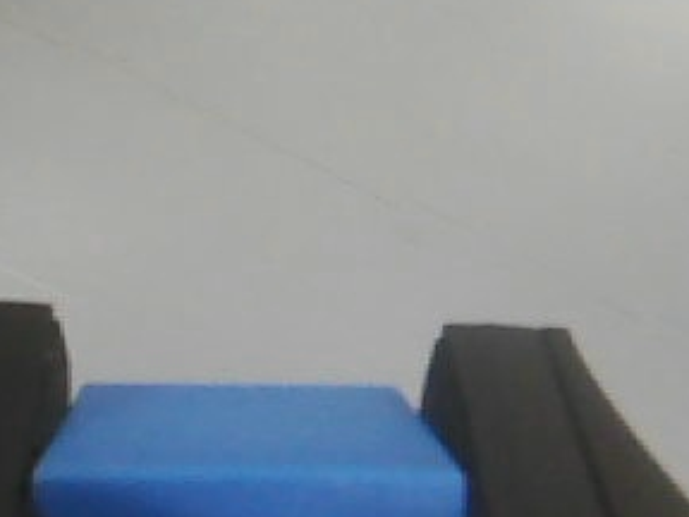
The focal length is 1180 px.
Input: Please determine how far apart pixel x=278, y=412 and pixel x=25, y=506 are.
a. 1.5 centimetres
b. 2.9 centimetres
Output: b.
Input: Is pixel x=608, y=448 more distant from the camera than 19 centimetres?
a. No
b. Yes
Output: a.
Input: Give me the depth of pixel x=41, y=396.
a. 2.7 centimetres
b. 5.1 centimetres
c. 18.5 centimetres
d. 9.7 centimetres
Output: d.
Input: Where along the depth axis is pixel x=388, y=499, counting from the camera?
a. 5.2 centimetres
b. 9.3 centimetres
Output: b.
Input: What's the depth to pixel x=65, y=439?
a. 2.5 centimetres
b. 4.9 centimetres
c. 9.8 centimetres
d. 19.4 centimetres
Output: c.
Input: Say whether pixel x=25, y=506 is located less than 20 centimetres from the camera that shot this.
a. Yes
b. No
Output: a.
